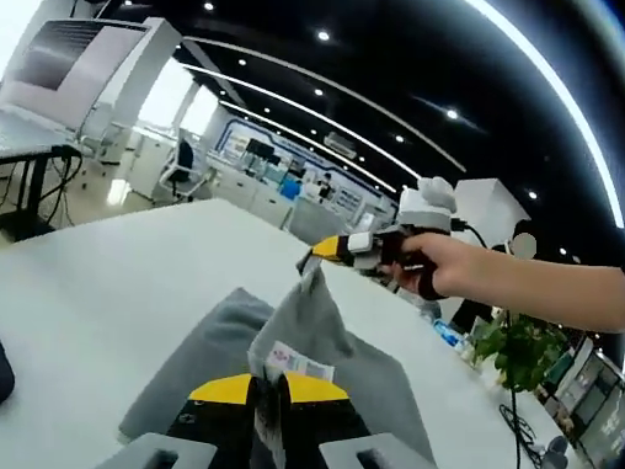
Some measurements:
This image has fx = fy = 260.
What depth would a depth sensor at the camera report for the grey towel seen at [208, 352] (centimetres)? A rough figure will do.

Along the camera's viewing axis, the grey towel seen at [208, 352] is 25 centimeters out.

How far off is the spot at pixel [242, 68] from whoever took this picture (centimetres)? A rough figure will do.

The range from the camera to the spot at pixel [242, 68] is 457 centimeters.

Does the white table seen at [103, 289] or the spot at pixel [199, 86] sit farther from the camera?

Between the white table seen at [103, 289] and the spot at pixel [199, 86], the more distant from the lens is the spot at pixel [199, 86].

